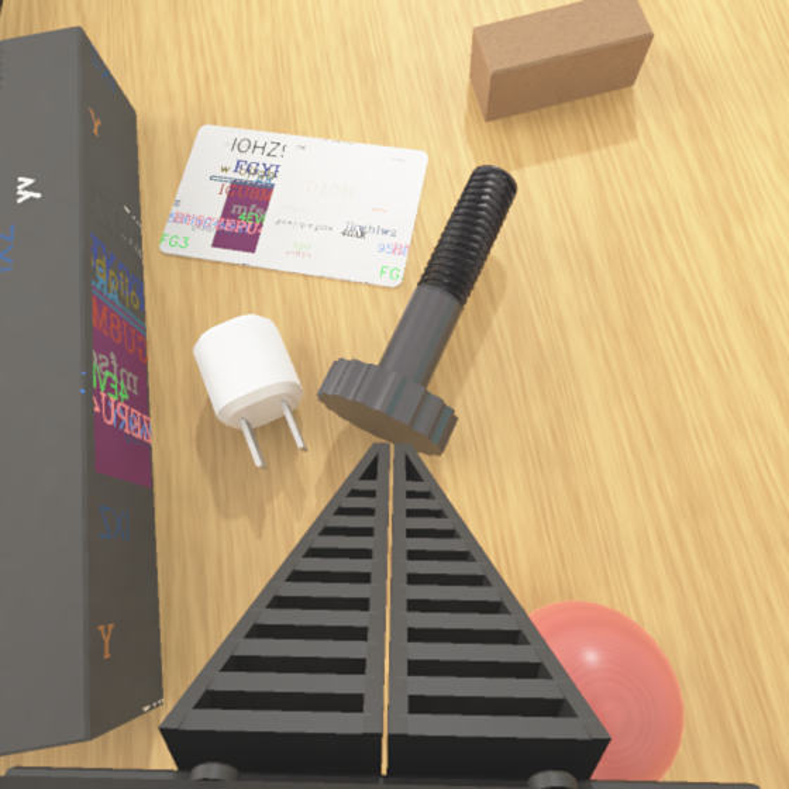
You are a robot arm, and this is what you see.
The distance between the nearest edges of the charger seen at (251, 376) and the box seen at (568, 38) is 0.107 meters.
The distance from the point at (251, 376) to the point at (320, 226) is 0.068 meters.
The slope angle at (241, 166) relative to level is 0 deg.
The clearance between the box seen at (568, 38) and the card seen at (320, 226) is 0.025 meters.
